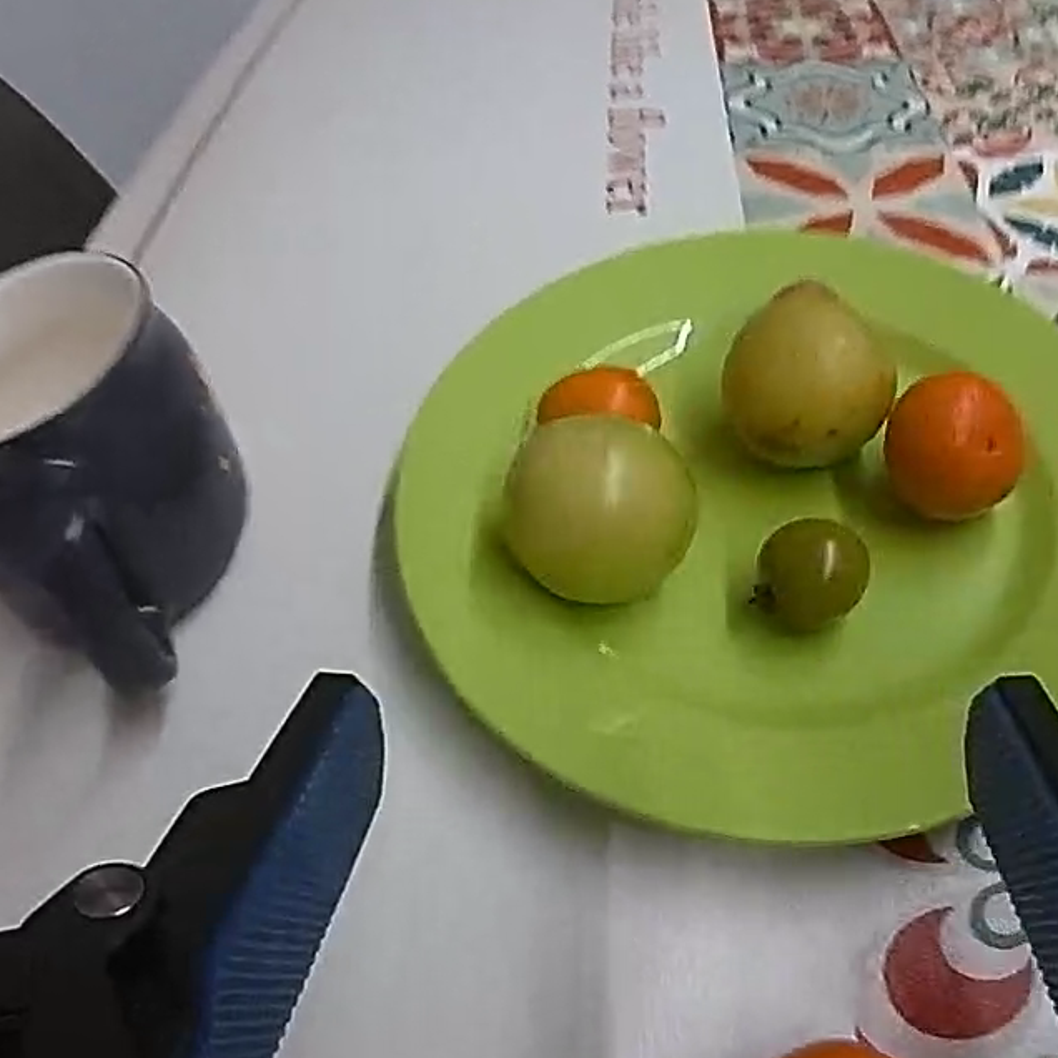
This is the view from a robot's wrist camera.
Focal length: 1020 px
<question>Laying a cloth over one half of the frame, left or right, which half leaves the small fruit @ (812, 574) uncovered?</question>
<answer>left</answer>
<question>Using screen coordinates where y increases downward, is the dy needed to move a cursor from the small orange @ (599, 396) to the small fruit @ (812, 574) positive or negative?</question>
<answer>positive</answer>
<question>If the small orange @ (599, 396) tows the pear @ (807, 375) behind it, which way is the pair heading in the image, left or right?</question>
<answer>left</answer>
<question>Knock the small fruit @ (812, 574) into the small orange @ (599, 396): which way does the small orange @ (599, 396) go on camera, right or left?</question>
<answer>left</answer>
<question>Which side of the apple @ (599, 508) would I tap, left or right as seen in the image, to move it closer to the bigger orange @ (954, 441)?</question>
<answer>left</answer>
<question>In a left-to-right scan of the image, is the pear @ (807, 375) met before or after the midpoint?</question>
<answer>after</answer>
